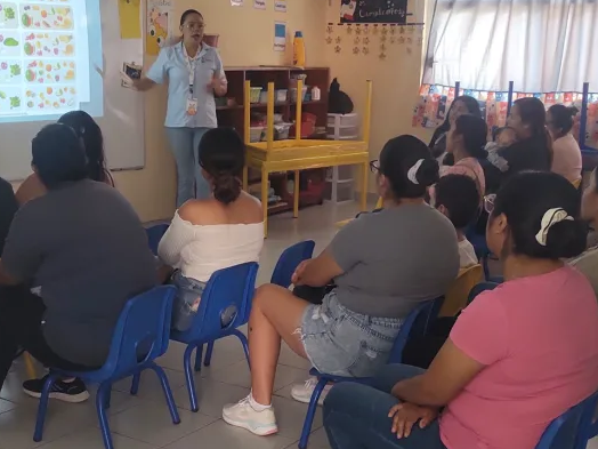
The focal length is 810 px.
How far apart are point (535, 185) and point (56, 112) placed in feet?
13.3

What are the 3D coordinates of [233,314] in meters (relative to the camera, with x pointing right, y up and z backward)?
(-0.25, -0.34, -3.03)

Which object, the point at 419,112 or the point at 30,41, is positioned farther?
the point at 419,112

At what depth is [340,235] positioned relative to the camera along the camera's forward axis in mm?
2551

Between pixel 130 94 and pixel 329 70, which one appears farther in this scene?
pixel 329 70

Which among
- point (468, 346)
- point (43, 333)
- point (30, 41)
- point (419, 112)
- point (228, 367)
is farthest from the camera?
point (419, 112)

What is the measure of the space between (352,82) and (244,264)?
525 cm

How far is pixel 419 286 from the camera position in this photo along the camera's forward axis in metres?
2.53

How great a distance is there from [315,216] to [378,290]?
442cm

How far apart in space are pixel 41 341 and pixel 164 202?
3.74 meters

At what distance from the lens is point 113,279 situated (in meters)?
2.56

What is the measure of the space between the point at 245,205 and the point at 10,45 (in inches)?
102

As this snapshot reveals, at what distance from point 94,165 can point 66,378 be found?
84 centimetres

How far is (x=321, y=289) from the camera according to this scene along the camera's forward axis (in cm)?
300

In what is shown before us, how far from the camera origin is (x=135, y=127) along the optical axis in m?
5.90

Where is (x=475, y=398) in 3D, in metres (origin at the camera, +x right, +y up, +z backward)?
(0.39, -0.38, -1.86)

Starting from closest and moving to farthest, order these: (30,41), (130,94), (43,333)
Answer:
(43,333)
(30,41)
(130,94)

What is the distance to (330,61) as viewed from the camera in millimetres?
7944

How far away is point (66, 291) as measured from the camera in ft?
8.31

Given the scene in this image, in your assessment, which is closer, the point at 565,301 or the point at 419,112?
the point at 565,301

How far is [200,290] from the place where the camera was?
2920 millimetres

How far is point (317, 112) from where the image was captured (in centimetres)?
754

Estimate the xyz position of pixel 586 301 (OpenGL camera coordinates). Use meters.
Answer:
(0.63, -0.17, -1.84)
